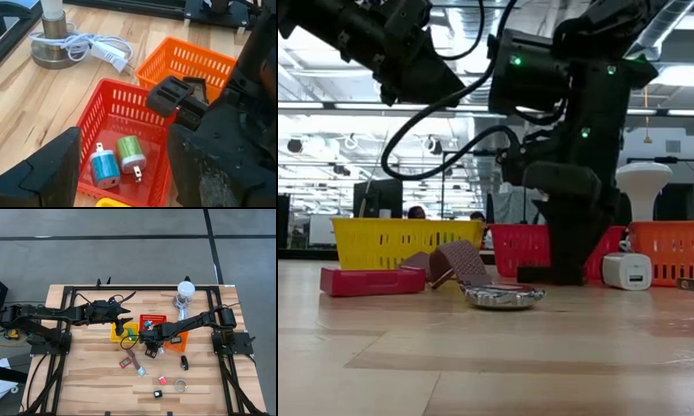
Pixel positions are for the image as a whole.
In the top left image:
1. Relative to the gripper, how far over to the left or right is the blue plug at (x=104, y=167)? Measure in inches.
0.3 in to the left
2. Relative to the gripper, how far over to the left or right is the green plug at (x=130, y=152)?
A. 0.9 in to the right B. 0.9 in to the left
A. 0.9 in to the right
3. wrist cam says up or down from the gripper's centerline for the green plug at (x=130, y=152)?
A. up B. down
B. down
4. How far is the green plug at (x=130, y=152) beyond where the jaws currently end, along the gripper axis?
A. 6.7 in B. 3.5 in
A. 6.7 in
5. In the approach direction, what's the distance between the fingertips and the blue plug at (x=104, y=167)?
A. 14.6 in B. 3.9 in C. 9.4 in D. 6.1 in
D. 6.1 in
